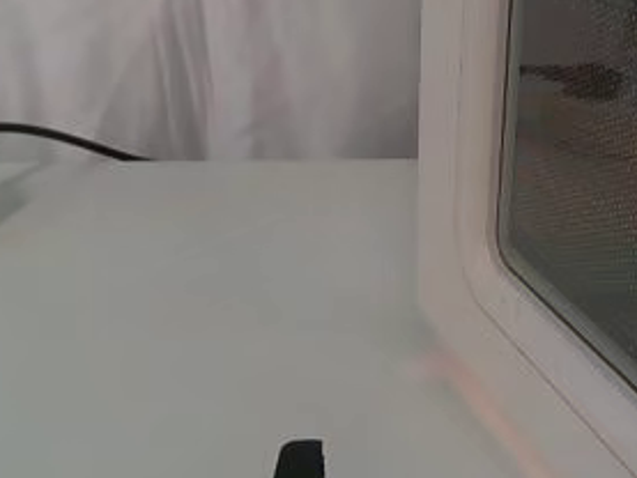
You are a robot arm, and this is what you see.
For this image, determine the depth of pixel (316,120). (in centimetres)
69.7cm
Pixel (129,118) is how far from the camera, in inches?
27.8in
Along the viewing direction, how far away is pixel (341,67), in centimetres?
67.8cm
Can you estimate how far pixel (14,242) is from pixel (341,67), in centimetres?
26.2cm
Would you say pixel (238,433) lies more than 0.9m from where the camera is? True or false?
false
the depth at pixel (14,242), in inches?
21.6in
